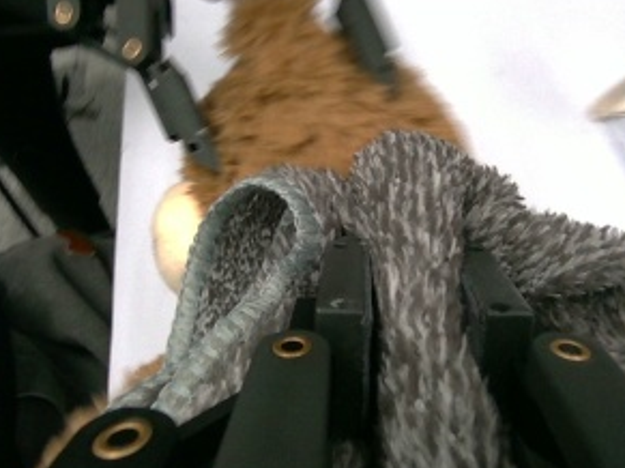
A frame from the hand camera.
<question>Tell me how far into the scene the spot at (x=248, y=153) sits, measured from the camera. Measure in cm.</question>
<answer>~17.9 cm.</answer>
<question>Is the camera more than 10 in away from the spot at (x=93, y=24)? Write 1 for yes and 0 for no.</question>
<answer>0</answer>
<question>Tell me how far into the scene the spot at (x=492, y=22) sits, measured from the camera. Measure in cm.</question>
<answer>~33.0 cm.</answer>
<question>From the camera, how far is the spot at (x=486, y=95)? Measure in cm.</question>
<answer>~29.8 cm.</answer>
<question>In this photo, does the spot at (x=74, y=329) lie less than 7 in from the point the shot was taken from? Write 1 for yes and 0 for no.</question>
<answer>0</answer>
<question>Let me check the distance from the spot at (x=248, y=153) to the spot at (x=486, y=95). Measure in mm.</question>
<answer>~192 mm.</answer>
